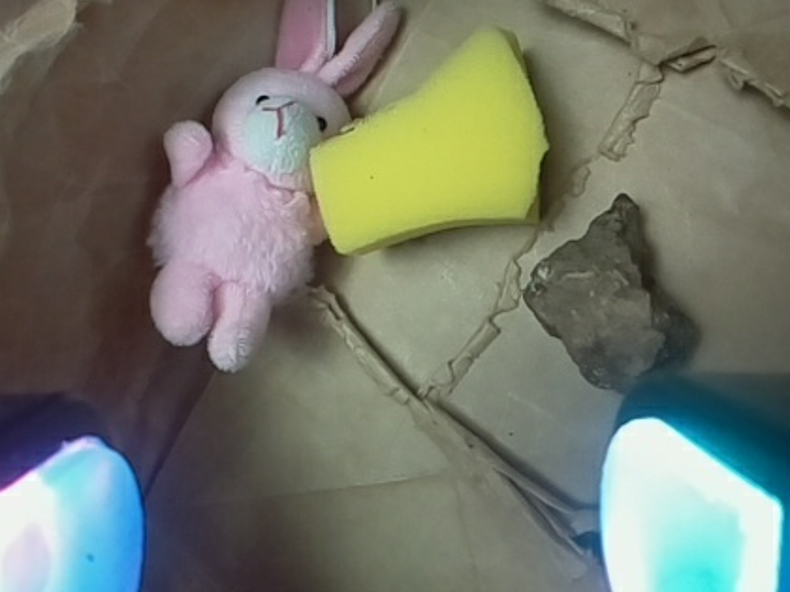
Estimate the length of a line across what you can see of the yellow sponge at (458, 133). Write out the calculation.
True size: about 5.2 cm
Endpoints: (311, 160), (542, 119)
Size in pixels = sqrt((542 - 311)^2 + (160 - 119)^2) = 235 px
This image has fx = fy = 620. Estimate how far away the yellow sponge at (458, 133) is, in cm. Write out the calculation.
Depth = focal length * true size / size in pixels = 620 * 5.2 / 235 = 13.7 cm
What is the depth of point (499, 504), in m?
0.15
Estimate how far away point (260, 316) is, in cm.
15.1
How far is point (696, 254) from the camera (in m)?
0.14
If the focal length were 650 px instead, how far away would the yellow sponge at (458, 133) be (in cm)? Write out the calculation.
Depth = focal length * true size / size in pixels = 650 * 5.2 / 235 = 14.4 cm
